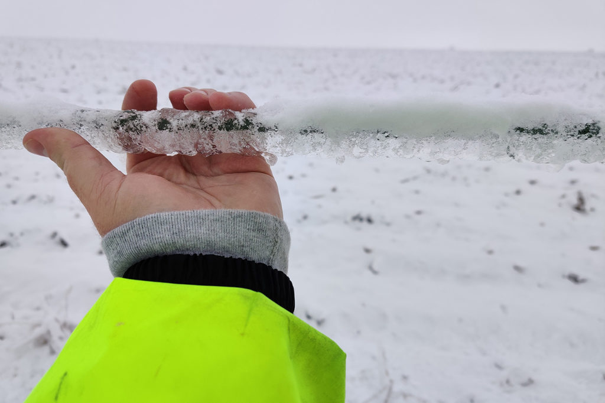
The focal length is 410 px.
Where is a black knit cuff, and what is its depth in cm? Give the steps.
Pixel: (217, 274)
Endpoints: (132, 266), (292, 285)
Size in pixels = √((292 - 132)² + (285 - 266)²) = 161 px
Actual size ≈ 8.4 cm
Distance from the camera = focal length × actual size / size in pixels = 410 × 8.4 / 161 = 21.4 cm
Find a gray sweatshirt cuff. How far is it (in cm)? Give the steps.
Pixel: (199, 237)
Endpoints: (101, 243), (288, 235)
Size in pixels = √((288 - 101)² + (243 - 235)²) = 187 px
Actual size ≈ 10.5 cm
Distance from the camera = focal length × actual size / size in pixels = 410 × 10.5 / 187 = 23.0 cm
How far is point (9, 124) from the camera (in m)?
0.277
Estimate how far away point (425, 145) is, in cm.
24.9
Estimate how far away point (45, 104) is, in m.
0.274
